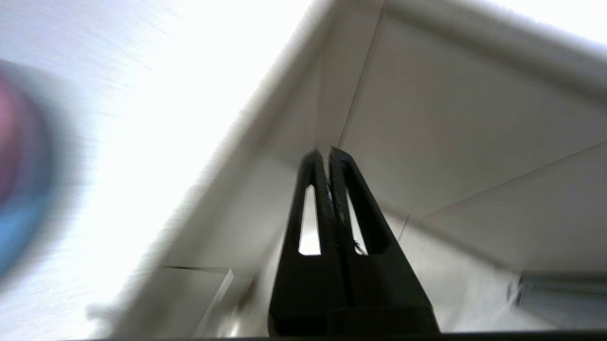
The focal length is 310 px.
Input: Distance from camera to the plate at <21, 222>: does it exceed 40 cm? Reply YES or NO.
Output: NO
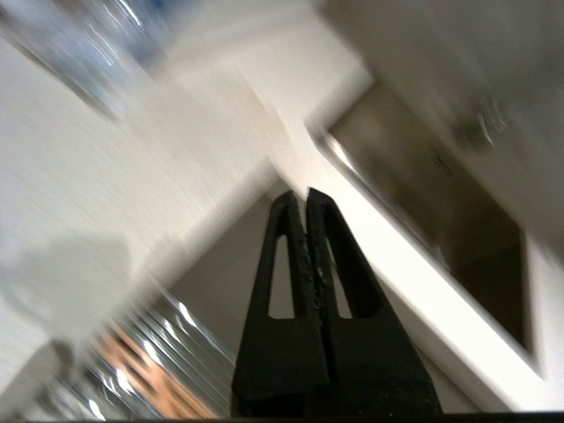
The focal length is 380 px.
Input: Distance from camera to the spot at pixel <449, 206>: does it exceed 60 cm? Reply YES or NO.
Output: YES
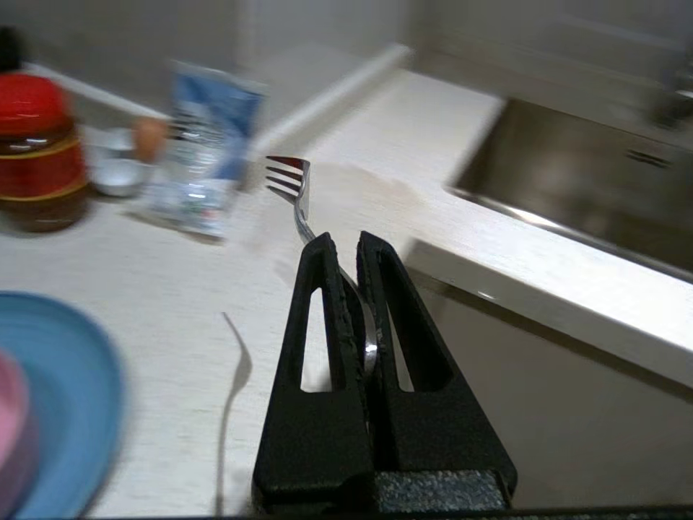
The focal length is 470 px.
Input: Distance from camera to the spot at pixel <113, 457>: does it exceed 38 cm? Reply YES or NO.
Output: NO
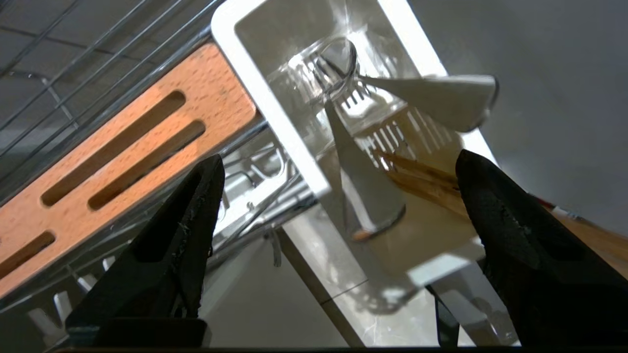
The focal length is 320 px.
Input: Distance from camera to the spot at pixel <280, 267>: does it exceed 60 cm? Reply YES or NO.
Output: YES
